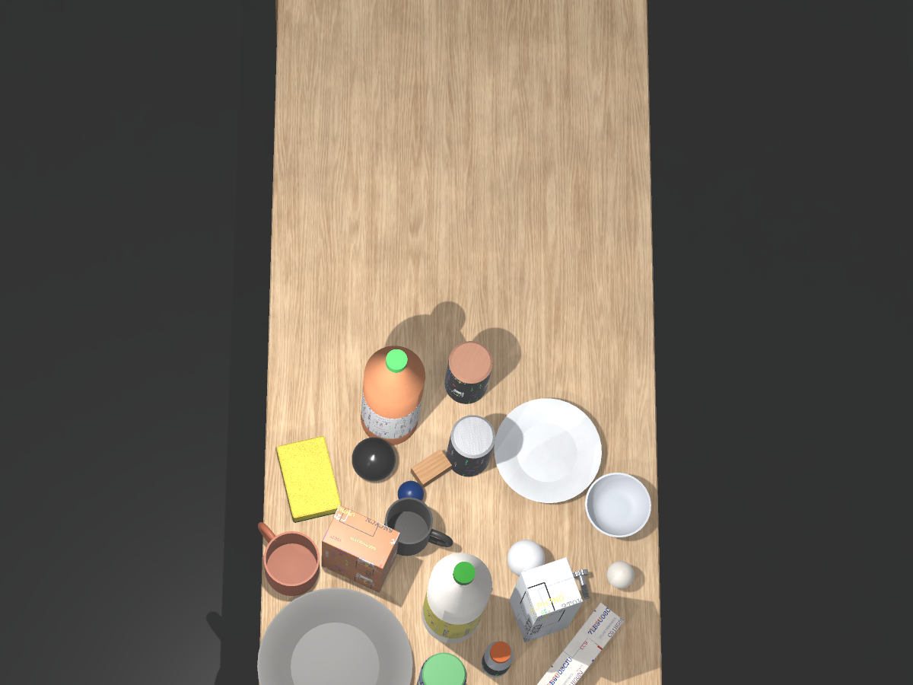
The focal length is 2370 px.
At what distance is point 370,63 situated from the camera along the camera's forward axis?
3.785 metres

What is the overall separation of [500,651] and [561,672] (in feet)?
0.385

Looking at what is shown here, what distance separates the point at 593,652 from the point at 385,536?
14.57 inches

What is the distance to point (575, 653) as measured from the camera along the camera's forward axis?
11.447 feet

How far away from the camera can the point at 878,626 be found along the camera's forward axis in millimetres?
4488

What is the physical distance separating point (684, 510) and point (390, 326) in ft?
3.550

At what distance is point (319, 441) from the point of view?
3.562 metres

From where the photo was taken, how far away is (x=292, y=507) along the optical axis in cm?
353.0

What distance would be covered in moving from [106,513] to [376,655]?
3.644ft

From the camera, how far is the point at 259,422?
4.533 metres

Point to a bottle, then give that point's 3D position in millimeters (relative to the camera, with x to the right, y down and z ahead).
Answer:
[392,394], at (-91, 74, 3367)

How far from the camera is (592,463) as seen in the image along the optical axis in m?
3.598

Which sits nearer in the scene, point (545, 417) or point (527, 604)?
point (527, 604)

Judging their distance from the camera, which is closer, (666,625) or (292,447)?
(292,447)

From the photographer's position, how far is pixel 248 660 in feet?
14.429

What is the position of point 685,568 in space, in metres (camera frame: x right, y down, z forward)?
(0.436, 0.428, 4.499)

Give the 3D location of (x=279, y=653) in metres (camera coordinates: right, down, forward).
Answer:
(-0.261, 0.458, 3.489)

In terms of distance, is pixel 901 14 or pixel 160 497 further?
pixel 901 14
